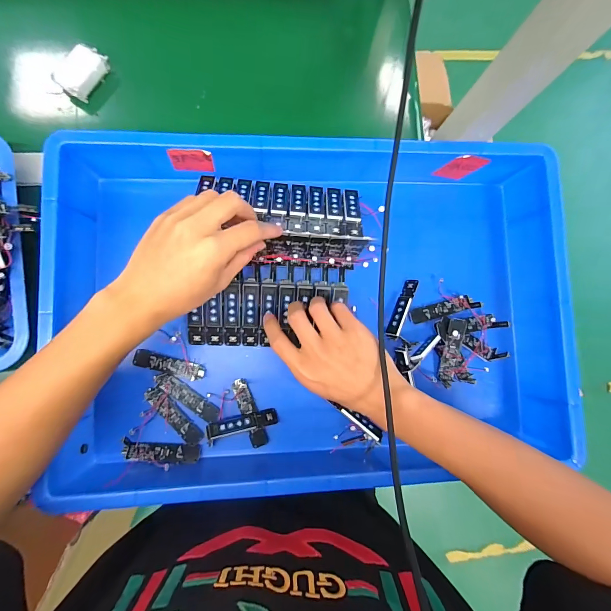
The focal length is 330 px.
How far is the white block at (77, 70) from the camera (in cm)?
39.9
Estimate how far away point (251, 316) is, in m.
0.38
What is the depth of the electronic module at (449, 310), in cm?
40.9
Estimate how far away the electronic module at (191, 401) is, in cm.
37.5
